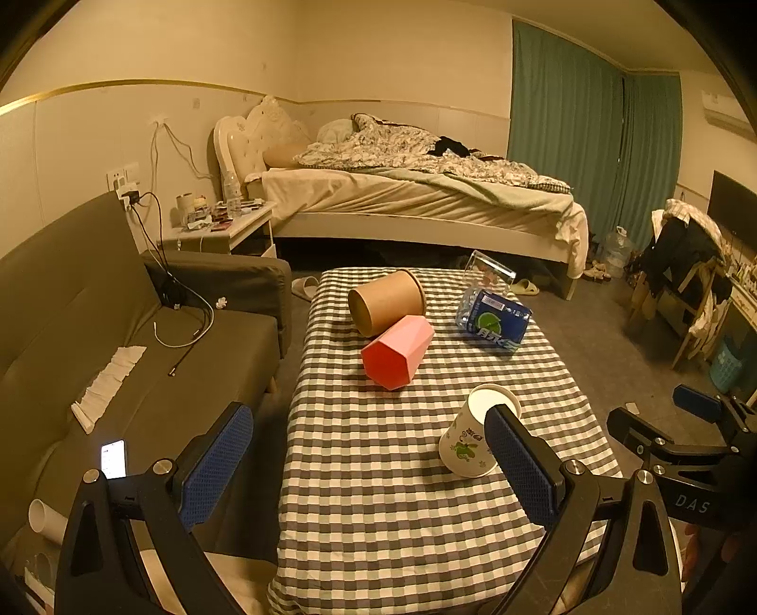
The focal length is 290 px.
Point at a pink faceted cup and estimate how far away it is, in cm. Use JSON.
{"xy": [397, 353], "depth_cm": 32.0}
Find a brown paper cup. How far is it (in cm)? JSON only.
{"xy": [386, 300], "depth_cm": 39.4}
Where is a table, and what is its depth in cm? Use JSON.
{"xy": [378, 496], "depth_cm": 24.2}
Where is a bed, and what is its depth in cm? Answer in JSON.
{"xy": [402, 188], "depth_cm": 132.9}
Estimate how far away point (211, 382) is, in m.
0.61
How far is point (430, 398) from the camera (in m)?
0.34
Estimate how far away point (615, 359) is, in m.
1.11
